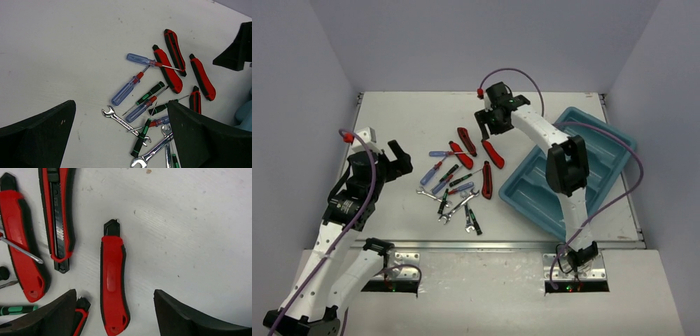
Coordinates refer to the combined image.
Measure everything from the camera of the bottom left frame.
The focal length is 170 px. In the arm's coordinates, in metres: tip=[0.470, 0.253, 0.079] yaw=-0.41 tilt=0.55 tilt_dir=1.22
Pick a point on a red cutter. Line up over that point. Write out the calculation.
Red cutter: pixel (113, 287)
Where the gripper would land: (116, 268)
Gap right in the image ≈ -0.004 m
Gap up in the image ≈ -0.024 m
Image right, in the arm's axes = (cos(yaw), sin(yaw)) = (cos(-0.41), sin(-0.41)) = (0.917, -0.399)
Image up, in the arm's axes = (-sin(yaw), cos(yaw)) = (0.399, 0.917)
Move = gap right · image right + gap up · image up = -0.004 · (0.917, -0.399) + (-0.024) · (0.399, 0.917) = (-0.013, -0.020) m
Target = tip + move = (0.470, 0.253) + (-0.013, -0.020) = (0.457, 0.233) m
Length of the move = √((-0.013)² + (-0.020)²) = 0.024 m
Lined up before the move (within 0.02 m)? 0.024 ≥ 0.02, so no
